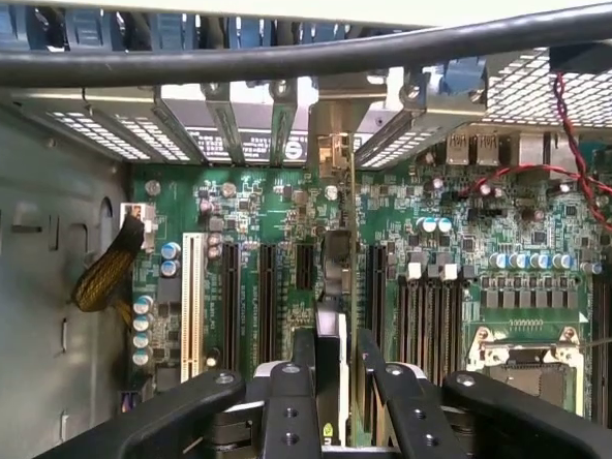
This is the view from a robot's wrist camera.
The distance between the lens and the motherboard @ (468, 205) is 24.2 cm.
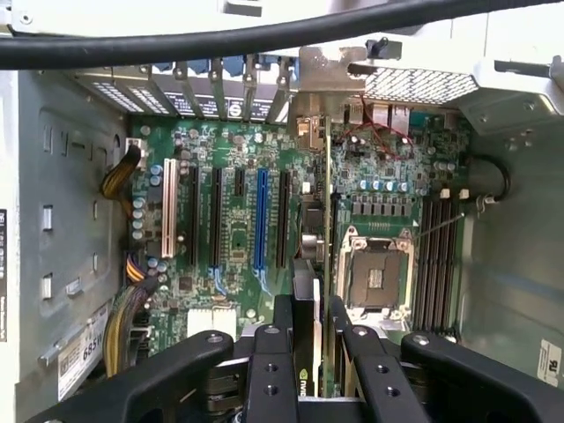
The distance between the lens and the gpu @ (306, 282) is 14.5 cm.
